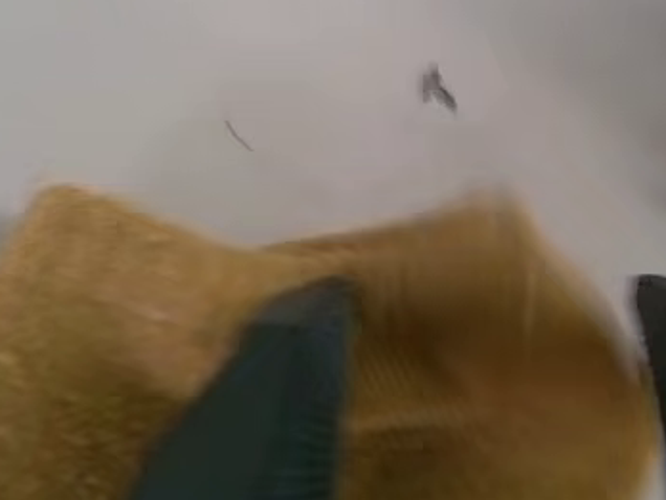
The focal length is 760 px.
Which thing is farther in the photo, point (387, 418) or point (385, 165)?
point (385, 165)

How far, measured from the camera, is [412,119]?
13.6 cm

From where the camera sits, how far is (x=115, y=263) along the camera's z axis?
101 mm

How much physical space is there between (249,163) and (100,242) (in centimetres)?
2.9

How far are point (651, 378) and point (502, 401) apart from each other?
0.92 inches

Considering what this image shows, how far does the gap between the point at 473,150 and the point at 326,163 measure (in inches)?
1.14

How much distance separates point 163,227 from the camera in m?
0.11

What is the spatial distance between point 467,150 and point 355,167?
2.3cm

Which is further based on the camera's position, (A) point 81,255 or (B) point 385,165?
(B) point 385,165

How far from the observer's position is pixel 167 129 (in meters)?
0.12

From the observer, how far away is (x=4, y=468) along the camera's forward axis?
3.45 inches

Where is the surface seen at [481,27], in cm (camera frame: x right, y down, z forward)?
(3.0, -4.5, 15.2)

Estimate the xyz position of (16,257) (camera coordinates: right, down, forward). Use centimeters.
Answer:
(-3.9, 0.1, 9.8)

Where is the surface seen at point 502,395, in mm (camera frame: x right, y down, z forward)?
(24, 21, 107)

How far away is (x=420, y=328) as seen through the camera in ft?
0.37

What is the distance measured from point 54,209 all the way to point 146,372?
0.079 ft

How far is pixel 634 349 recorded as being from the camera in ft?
0.41

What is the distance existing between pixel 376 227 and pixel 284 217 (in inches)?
0.58

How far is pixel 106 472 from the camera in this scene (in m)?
0.09

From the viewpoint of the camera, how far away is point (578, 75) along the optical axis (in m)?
0.16
